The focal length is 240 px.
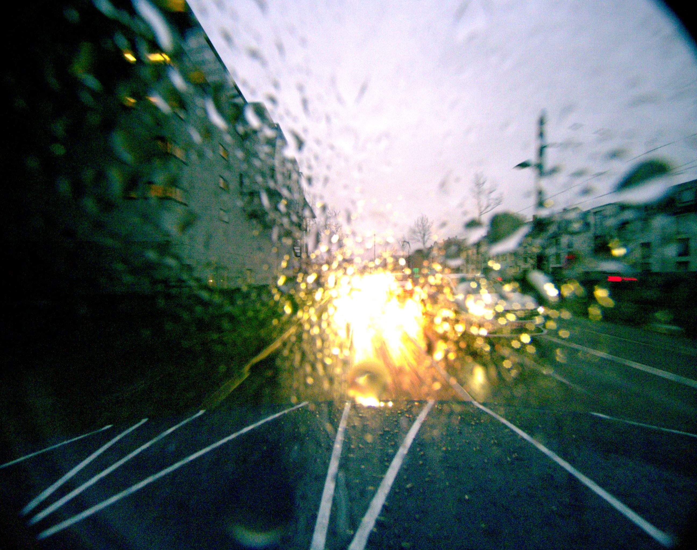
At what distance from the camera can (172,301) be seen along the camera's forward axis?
555 inches

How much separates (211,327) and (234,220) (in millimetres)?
20622

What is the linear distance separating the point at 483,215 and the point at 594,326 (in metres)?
11.2

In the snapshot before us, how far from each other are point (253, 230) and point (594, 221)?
5410 centimetres

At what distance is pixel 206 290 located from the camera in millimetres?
19547

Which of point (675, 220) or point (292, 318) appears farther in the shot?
point (675, 220)

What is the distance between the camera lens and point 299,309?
10230 millimetres

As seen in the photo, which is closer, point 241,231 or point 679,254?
point 241,231

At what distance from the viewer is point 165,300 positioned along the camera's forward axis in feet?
46.6

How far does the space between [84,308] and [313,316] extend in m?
9.85

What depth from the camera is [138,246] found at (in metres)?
15.7

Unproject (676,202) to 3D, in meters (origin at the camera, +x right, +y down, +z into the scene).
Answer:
(41.73, -9.61, 31.27)

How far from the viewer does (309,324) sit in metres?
8.52

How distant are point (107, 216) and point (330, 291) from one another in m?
15.9

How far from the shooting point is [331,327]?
7.83 meters

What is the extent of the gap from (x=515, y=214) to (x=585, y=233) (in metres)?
24.7

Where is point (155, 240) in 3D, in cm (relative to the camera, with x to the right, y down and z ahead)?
(-1249, -241, 1574)

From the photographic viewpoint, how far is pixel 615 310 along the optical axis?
886cm

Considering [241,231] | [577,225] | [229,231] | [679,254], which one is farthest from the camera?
[577,225]

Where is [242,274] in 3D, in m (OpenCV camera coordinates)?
(-11.34, -0.36, 25.92)

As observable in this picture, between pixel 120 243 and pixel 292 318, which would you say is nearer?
pixel 292 318

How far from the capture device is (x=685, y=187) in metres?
30.2

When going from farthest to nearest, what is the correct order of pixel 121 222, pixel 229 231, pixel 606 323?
1. pixel 229 231
2. pixel 121 222
3. pixel 606 323
